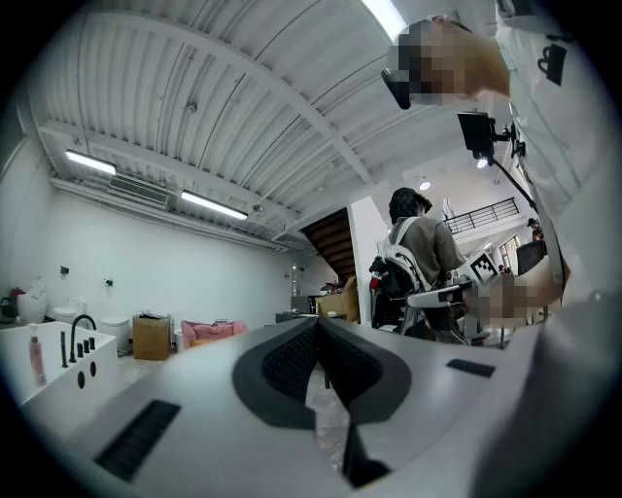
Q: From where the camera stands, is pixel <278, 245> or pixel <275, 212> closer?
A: Pixel <275, 212>
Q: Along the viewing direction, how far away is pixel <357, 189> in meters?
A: 2.21 metres
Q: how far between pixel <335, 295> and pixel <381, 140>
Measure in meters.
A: 2.27 metres
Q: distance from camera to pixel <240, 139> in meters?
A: 1.51 metres
